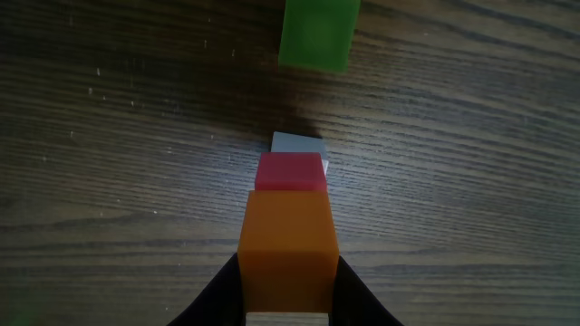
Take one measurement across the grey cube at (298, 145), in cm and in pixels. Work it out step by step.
Real span ≈ 2.9 cm
Endpoints: (272, 136), (327, 156)
Apparent span = √((327 − 272)² + (156 − 136)²) = 59 px
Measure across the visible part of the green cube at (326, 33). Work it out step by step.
Real span ≈ 2.5 cm
Endpoints: (283, 28), (352, 37)
Apparent span = √((352 − 283)² + (37 − 28)²) = 70 px
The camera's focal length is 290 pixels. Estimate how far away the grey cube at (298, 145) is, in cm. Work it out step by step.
Distance from the camera = focal length × real span ÷ apparent span = 290 × 2.9 ÷ 59 = 14.3 cm
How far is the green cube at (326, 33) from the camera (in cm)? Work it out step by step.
Distance from the camera = focal length × real span ÷ apparent span = 290 × 2.5 ÷ 70 = 10.4 cm
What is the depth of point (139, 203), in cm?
17.2
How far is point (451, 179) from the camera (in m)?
0.163
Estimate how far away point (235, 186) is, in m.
0.166
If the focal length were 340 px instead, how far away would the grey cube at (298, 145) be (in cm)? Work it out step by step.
Distance from the camera = focal length × real span ÷ apparent span = 340 × 2.9 ÷ 59 = 16.7 cm
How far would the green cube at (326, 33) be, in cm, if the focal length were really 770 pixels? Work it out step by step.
Distance from the camera = focal length × real span ÷ apparent span = 770 × 2.5 ÷ 70 = 27.5 cm
